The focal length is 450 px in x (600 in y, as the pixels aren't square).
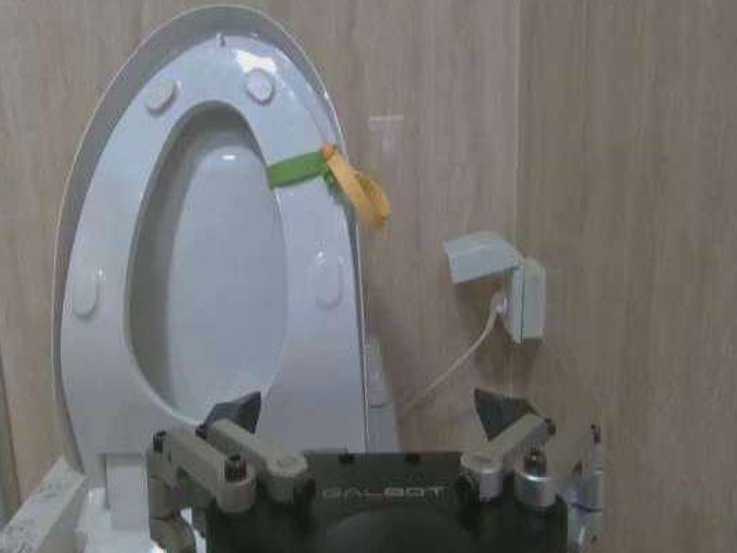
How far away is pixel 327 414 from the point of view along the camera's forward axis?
52.3 cm

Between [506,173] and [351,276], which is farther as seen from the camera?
[506,173]

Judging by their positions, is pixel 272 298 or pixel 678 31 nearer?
pixel 678 31

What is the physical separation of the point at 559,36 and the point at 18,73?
38.12 inches

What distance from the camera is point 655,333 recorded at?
450 millimetres

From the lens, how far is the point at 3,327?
34.47 inches

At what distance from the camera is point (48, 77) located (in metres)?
0.814

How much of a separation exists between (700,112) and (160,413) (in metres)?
0.600

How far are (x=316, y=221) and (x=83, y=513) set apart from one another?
0.441m

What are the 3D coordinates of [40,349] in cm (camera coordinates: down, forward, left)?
(11.2, 86.9, 66.9)

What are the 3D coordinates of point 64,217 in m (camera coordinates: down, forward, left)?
(-0.055, 0.527, 0.376)

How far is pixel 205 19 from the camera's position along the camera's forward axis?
575mm

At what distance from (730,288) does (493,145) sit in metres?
0.526

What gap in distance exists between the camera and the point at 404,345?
892 millimetres

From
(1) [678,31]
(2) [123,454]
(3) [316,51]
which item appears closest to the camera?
(1) [678,31]

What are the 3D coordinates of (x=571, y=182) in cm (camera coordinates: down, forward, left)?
(-9.9, 63.0, -28.4)

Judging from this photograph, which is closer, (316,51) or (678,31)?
(678,31)

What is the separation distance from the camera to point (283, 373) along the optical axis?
0.513m

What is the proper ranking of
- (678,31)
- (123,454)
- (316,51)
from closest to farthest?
(678,31)
(123,454)
(316,51)

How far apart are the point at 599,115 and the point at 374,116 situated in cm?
40.6

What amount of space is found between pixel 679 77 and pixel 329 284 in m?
0.374

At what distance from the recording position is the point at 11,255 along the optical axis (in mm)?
860

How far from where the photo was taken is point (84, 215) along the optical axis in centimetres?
53.4
